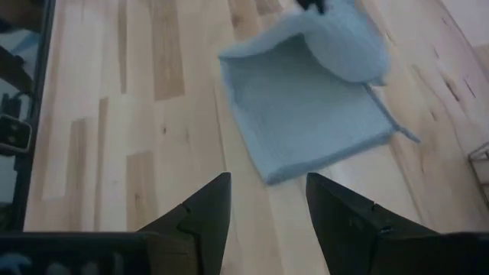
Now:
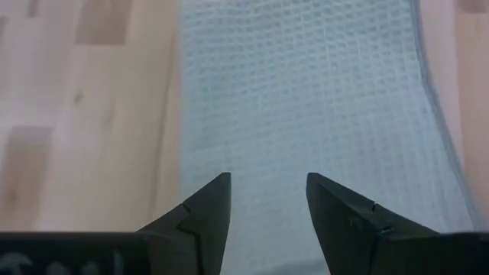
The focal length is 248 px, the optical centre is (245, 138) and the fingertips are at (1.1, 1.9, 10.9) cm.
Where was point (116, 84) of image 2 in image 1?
[186, 117]
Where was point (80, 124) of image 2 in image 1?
[169, 145]
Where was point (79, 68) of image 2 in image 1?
[160, 113]
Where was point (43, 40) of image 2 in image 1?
[134, 103]
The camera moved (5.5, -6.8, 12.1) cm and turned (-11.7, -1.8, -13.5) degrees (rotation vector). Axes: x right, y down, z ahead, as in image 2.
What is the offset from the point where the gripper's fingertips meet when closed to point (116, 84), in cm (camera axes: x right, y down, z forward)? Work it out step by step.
Same point in image 1: (186, 117)
Lens distortion: small
With the camera's turn undone = (186, 117) rotated by (11.7, 1.8, 13.5) degrees = (205, 52)
Disparity in x = 205 - 116 = 89 px
Pixels from centre = 205 - 245 = -40 px
Depth = (focal length * move right - pixels from centre * move ahead) / disparity = (248 * 5.5 - (-40) * 12.1) / 89 = (1364 - (-484)) / 89 = 1848 / 89 = 20.8 cm
Right of the camera: about -11.0 cm
Down from the camera: about -4.6 cm
Offset = (right, down, depth) - fingertips = (-11.0, -4.6, 20.8) - (1.1, 1.9, 10.9) = (-12.1, -6.5, 9.9) cm
If I closed now, would that point be between the fingertips? no
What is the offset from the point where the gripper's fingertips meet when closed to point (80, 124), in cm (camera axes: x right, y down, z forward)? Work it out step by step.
Same point in image 1: (169, 145)
Lens distortion: small
With the camera's turn undone = (169, 145) rotated by (11.7, 1.8, 13.5) degrees = (182, 77)
Disparity in x = 182 - 80 = 102 px
Pixels from centre = 182 - 245 = -63 px
Depth = (focal length * move right - pixels from centre * move ahead) / disparity = (248 * 5.5 - (-63) * 12.1) / 102 = (1364 - (-762.3)) / 102 = 2126.3 / 102 = 20.8 cm
Right of the camera: about -14.0 cm
Down from the camera: about -1.3 cm
Offset = (right, down, depth) - fingertips = (-14.0, -1.3, 20.8) - (1.1, 1.9, 10.9) = (-15.1, -3.2, 9.9) cm
If I closed now, would that point be between the fingertips? no
